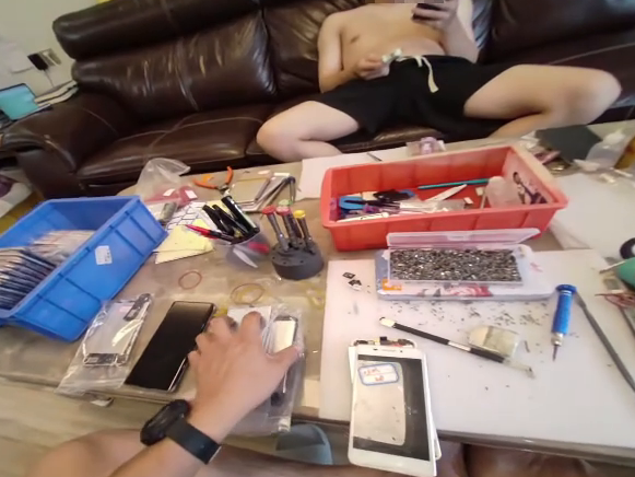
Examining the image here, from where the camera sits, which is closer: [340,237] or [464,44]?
[340,237]

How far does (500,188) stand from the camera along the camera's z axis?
23.22 inches

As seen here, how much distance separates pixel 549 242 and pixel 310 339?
36.2 cm

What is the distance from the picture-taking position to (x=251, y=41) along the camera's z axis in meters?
1.320

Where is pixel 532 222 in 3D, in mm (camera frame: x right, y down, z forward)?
(264, -23, 476)

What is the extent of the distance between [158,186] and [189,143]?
0.489 meters

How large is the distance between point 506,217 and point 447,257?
0.332 feet

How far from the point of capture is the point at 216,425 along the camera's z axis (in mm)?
259

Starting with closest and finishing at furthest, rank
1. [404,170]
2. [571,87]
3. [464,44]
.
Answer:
[404,170], [571,87], [464,44]

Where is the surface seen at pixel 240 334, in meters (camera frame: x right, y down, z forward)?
(-0.086, 0.144, 0.364)

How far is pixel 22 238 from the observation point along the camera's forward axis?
0.609m

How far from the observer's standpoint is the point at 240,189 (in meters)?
0.722

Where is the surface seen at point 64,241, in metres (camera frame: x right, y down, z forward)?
(-0.480, 0.006, 0.583)

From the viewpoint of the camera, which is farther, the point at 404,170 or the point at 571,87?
the point at 571,87

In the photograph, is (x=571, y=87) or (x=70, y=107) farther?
(x=70, y=107)

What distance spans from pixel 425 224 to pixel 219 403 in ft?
1.273

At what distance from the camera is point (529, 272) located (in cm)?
43.9

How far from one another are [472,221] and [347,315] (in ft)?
0.764

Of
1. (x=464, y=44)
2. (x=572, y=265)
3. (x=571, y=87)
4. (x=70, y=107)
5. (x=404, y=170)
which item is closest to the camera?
(x=572, y=265)

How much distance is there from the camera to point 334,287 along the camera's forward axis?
478 millimetres

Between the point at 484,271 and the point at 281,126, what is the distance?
70.3 cm

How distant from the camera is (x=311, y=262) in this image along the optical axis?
1.621ft

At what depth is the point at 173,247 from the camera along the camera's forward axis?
623 millimetres
